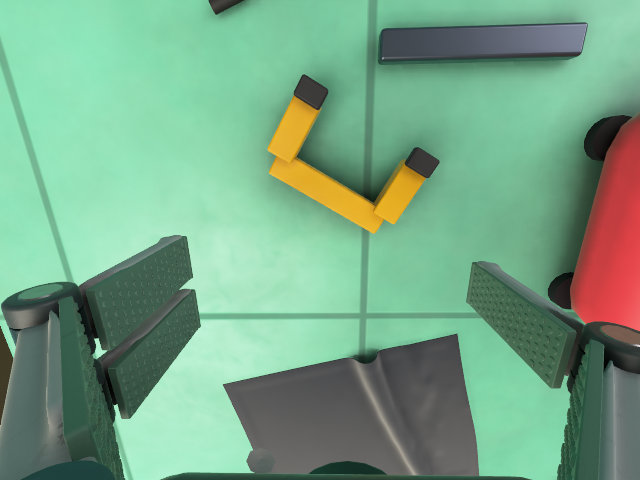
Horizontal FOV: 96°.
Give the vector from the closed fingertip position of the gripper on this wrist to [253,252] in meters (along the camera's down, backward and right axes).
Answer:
(-0.013, -0.109, -0.071)

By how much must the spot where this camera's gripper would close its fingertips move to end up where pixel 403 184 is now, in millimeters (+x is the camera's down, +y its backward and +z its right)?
(-71, -60, 61)

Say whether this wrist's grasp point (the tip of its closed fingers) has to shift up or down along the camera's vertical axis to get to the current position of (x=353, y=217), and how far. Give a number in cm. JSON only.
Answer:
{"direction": "up", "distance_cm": 4.5}

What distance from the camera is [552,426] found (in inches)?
13.39

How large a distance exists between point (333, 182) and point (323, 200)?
17mm

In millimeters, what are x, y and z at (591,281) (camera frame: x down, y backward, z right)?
(34, -237, 223)

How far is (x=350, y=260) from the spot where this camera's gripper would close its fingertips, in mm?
112

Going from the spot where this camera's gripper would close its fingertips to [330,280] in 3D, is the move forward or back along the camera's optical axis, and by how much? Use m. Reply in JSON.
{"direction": "forward", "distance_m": 0.116}

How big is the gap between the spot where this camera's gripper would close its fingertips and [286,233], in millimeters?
113

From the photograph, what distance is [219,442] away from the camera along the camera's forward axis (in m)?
0.360

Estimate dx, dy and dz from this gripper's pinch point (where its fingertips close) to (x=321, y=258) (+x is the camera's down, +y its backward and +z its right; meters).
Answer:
(-0.008, -0.109, -0.005)

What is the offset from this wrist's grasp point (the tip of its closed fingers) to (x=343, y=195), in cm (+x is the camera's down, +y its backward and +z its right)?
(-6.3, -6.8, 1.4)

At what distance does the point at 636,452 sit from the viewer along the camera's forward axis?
0.068 metres

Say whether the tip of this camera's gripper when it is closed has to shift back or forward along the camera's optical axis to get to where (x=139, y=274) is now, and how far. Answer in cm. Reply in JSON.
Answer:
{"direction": "back", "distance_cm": 4.8}

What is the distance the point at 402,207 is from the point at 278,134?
0.379 feet

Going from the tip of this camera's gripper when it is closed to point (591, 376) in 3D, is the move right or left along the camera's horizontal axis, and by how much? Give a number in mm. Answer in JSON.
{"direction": "right", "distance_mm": 72}

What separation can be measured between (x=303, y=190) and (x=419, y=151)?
9.6cm

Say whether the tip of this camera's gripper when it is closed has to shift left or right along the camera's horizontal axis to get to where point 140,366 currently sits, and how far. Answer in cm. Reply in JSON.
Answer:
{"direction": "left", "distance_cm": 8.5}

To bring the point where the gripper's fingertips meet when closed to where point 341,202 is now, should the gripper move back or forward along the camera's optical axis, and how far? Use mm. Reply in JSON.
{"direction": "forward", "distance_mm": 70}

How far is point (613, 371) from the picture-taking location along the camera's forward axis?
86 mm
